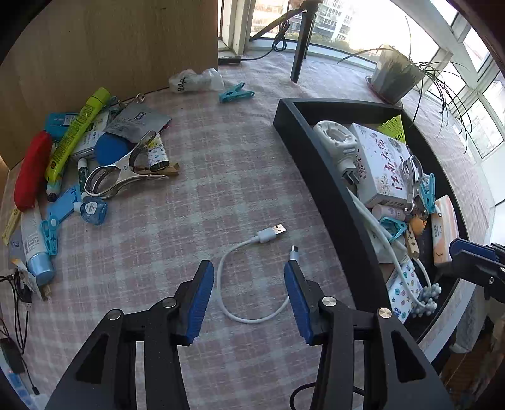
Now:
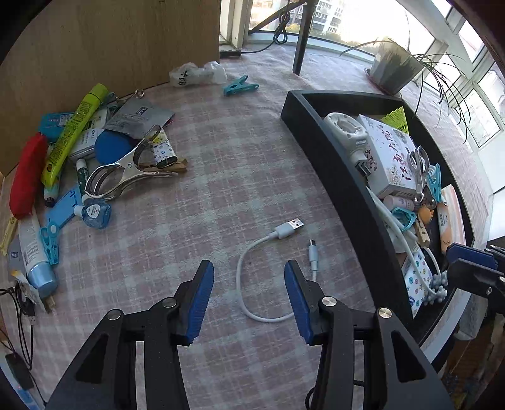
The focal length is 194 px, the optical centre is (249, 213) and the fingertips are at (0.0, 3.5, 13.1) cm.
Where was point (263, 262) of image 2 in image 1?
[244, 264]
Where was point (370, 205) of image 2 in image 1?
[354, 214]
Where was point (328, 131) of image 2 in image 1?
[316, 139]
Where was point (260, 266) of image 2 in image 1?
[241, 268]
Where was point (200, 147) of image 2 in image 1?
[193, 152]
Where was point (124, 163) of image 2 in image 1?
[120, 165]
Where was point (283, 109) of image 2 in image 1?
[275, 117]
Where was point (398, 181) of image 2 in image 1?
[387, 190]
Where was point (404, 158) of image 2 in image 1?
[396, 167]
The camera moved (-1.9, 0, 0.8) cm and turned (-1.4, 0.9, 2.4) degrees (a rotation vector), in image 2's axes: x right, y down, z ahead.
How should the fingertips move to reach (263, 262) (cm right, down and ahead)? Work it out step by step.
In image 1: (244, 264)
Lens distortion: small
Without the rotation = (244, 264) rotated by (1.4, -0.9, -2.4) degrees = (243, 259)
Parallax in x = 243 - 263 = -20 px
Pixels from centre = 243 - 249 = -6 px
Depth = (focal length × move right - pixels from centre × move ahead) / parallax = (194 × (-1.9) - (-6) × 0.8) / (-20) = (-368.6 - (-4.8)) / (-20) = -363.8 / (-20) = 18.2 cm
Right of the camera = (x - centre x) × depth / focal length = (263 - 249) × 18.2 / 194 = 1.3 cm
Down from the camera = (y - centre y) × depth / focal length = (262 - 213) × 18.2 / 194 = 4.6 cm
Offset = (right, down, depth) - fingertips = (1.3, 4.6, 18.2) - (0.0, 3.5, 13.1) = (1.3, 1.1, 5.1) cm
Between the fingers? no
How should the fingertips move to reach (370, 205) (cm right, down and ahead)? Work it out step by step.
In image 1: (354, 214)
Lens distortion: too large to triangulate
Depth ≈ 15.8 cm
Right of the camera ≈ 11.5 cm
Down from the camera ≈ -0.8 cm
Offset = (right, down, depth) - fingertips = (11.5, -0.8, 15.8) - (0.0, 3.5, 13.1) = (11.5, -4.3, 2.7) cm
Between the fingers? no
